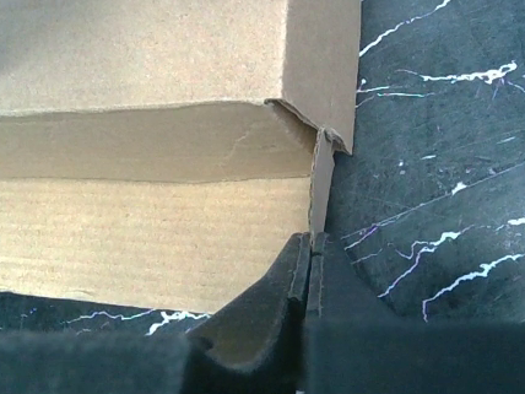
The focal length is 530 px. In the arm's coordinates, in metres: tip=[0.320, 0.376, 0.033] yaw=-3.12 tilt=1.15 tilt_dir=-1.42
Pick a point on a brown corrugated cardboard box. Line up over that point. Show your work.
Brown corrugated cardboard box: pixel (103, 171)
Where the gripper would land: (322, 249)
Error right in the image ≈ -0.070 m
Error up in the image ≈ 0.027 m
Image right, in the arm's axes = (cos(yaw), sin(yaw)) = (cos(-3.12), sin(-3.12)) = (-1.000, -0.022)
Image up, in the arm's axes = (-sin(yaw), cos(yaw)) = (0.022, -1.000)
Move = error right * image right + error up * image up = -0.070 * (-1.000, -0.022) + 0.027 * (0.022, -1.000) = (0.071, -0.025) m
Target = tip + move = (0.320, 0.376) + (0.071, -0.025) = (0.391, 0.351) m
Distance to move = sqrt(0.071^2 + (-0.025)^2) = 0.075 m
Already lined up (within 0.02 m)? 0.075 >= 0.02, so no
